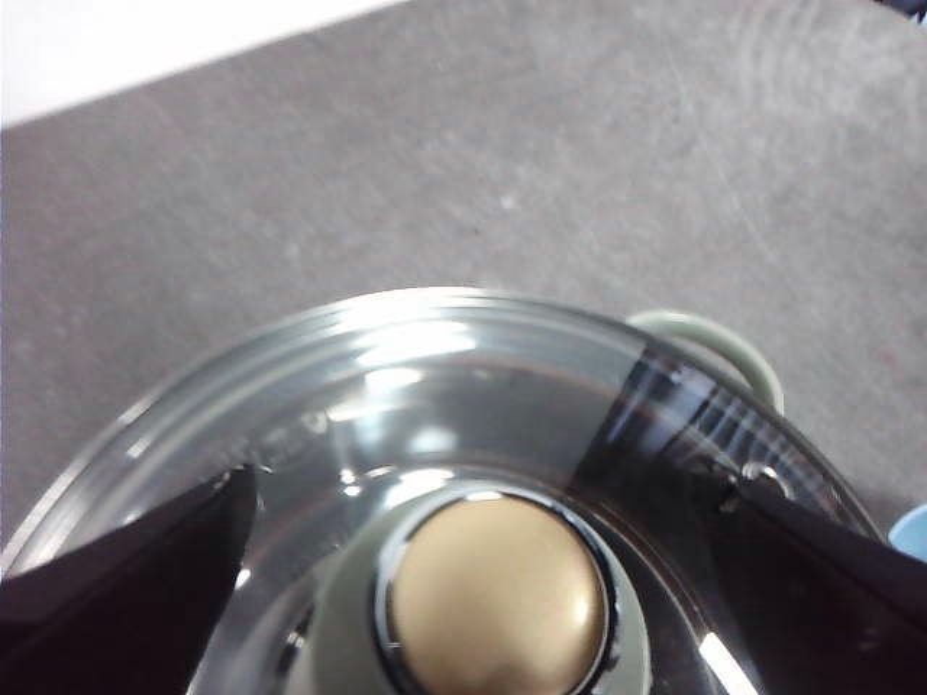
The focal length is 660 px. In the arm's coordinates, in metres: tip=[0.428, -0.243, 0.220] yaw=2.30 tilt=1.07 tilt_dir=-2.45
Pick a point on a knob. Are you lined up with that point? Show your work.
Knob: at (496, 597)
Going straight down, the gripper lands at: (478, 521)
Offset right in the image ~ 0.003 m
Offset up in the image ~ -0.015 m
Image right, in the arm's axes = (cos(yaw), sin(yaw)) = (cos(2.30), sin(2.30)) = (-0.666, 0.746)
Image up, in the arm's axes = (-sin(yaw), cos(yaw)) = (-0.746, -0.666)
Move = offset right * image right + offset up * image up = 0.003 * (-0.666, 0.746) + (-0.015) * (-0.746, -0.666) = (0.009, 0.012) m
New position = tip + move = (0.428, -0.243) + (0.009, 0.012) = (0.437, -0.231) m
Distance to move = sqrt(0.009**2 + 0.012**2) = 0.015 m
Lined up (within 0.02 m)? 0.015 < 0.02, so yes
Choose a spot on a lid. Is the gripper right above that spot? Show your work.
Lid: at (436, 364)
Going straight down, the gripper lands at: (478, 521)
Offset right in the image ~ -0.010 m
Offset up in the image ~ 0.083 m
Image right, in the arm's axes = (cos(yaw), sin(yaw)) = (cos(2.30), sin(2.30)) = (-0.666, 0.746)
Image up, in the arm's axes = (-sin(yaw), cos(yaw)) = (-0.746, -0.666)
Move = offset right * image right + offset up * image up = -0.010 * (-0.666, 0.746) + 0.083 * (-0.746, -0.666) = (-0.055, -0.063) m
New position = tip + move = (0.428, -0.243) + (-0.055, -0.063) = (0.373, -0.306) m
Distance to move = sqrt((-0.055)**2 + (-0.063)**2) = 0.084 m
Lined up (within 0.02 m)? 0.084 >= 0.02, so no
